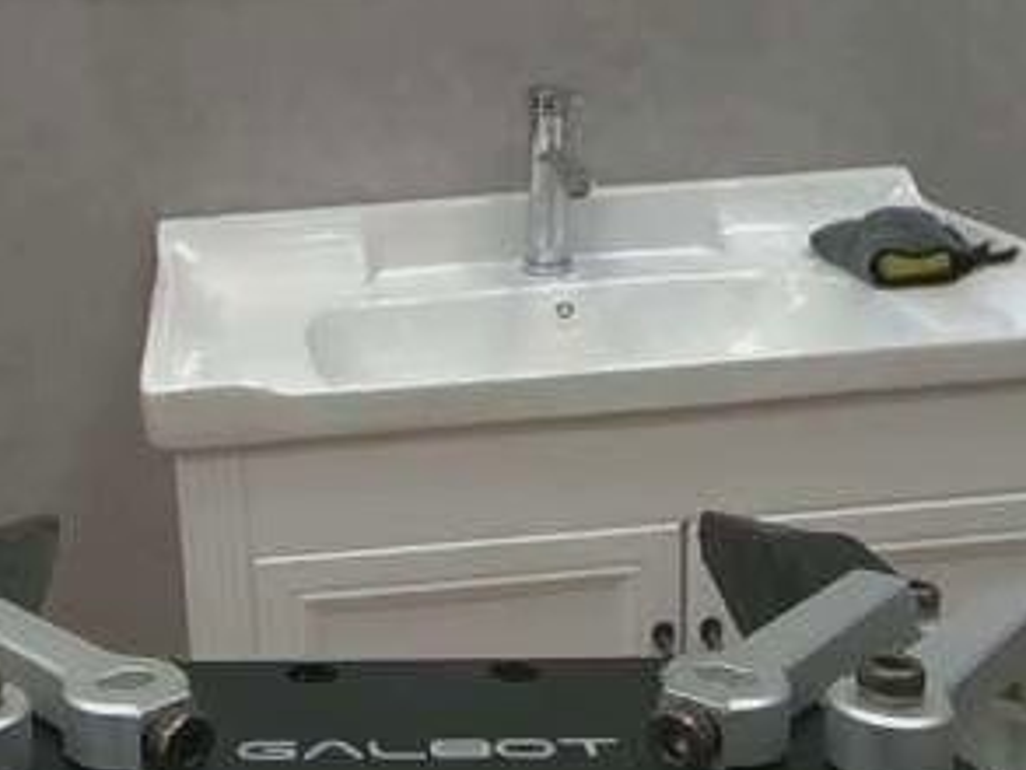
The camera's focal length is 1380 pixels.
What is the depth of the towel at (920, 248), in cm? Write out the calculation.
True span ~ 18.2 cm
Opposite edges: (810, 248), (1013, 248)
Span in pixels = 1013 - 810 = 203 px
Depth = focal length * true span / span in pixels = 1380 * 18.2 / 203 = 123.7 cm
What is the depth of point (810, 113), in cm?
147.4
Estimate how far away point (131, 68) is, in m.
1.408
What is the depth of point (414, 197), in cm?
145.8
